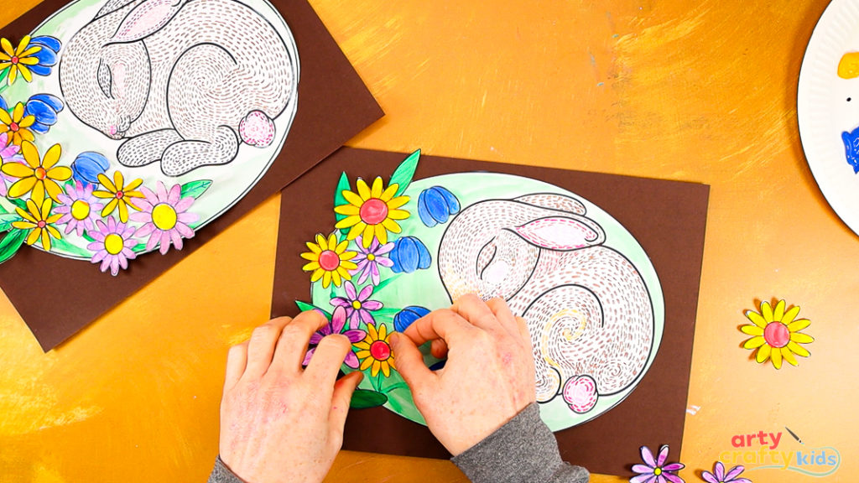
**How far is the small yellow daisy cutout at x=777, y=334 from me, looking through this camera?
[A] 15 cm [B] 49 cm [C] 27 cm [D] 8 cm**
B

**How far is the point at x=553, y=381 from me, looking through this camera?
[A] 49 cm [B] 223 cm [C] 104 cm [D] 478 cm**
A

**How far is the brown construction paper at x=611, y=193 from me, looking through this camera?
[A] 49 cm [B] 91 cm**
A

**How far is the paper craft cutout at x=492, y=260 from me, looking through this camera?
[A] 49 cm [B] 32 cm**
A

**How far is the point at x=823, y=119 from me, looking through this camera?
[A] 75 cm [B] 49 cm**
B

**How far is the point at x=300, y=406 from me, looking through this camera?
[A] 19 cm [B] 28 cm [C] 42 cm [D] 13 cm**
C

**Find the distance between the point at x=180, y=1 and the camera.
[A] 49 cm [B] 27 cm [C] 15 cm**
A

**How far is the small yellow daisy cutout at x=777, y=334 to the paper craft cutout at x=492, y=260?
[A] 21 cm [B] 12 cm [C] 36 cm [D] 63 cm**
A

